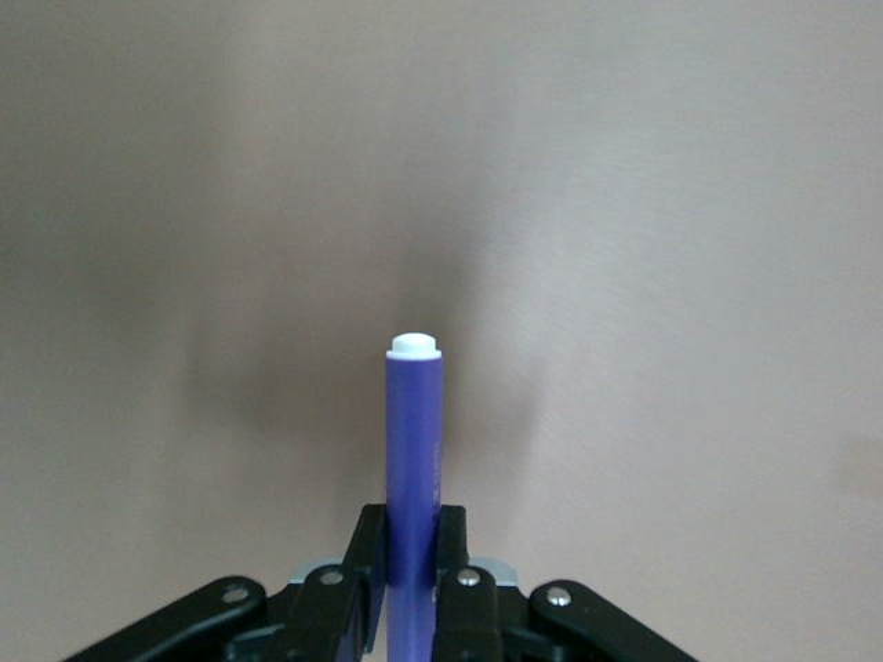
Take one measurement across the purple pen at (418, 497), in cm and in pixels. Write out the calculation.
Actual size: about 1.5 cm
Edge pixels: (385, 497), (439, 497)
Size in pixels = 439 - 385 = 54 px
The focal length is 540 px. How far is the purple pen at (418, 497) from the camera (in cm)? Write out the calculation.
Depth = focal length * actual size / size in pixels = 540 * 1.5 / 54 = 15.0 cm
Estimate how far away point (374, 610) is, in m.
0.14
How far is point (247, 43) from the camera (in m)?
0.20
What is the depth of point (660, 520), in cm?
21.4
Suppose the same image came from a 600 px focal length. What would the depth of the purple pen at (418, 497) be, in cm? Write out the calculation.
Depth = focal length * actual size / size in pixels = 600 * 1.5 / 54 = 16.7 cm
